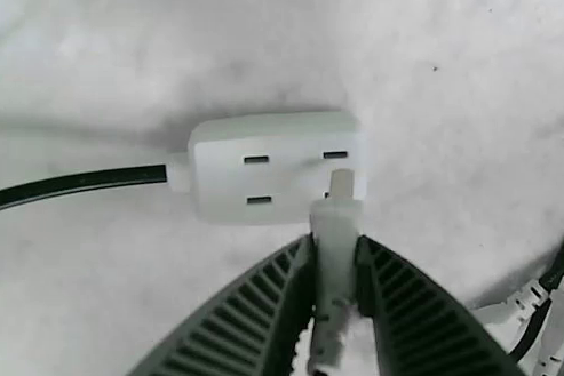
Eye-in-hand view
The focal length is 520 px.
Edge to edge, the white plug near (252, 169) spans 3.3 cm.
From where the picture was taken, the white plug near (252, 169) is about 14.9 cm away.
